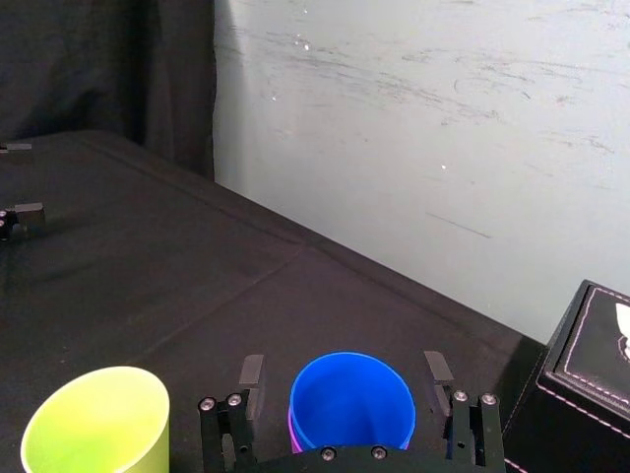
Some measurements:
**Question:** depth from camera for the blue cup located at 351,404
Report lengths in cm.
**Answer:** 24.6 centimeters.

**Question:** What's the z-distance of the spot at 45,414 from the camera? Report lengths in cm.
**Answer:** 18.9 centimeters.

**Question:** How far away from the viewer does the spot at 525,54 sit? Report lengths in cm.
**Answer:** 50.7 centimeters.

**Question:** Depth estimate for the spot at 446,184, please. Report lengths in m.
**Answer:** 0.643 meters.

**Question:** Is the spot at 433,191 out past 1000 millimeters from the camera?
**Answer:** No.

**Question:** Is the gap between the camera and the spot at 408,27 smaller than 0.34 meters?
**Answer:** No.

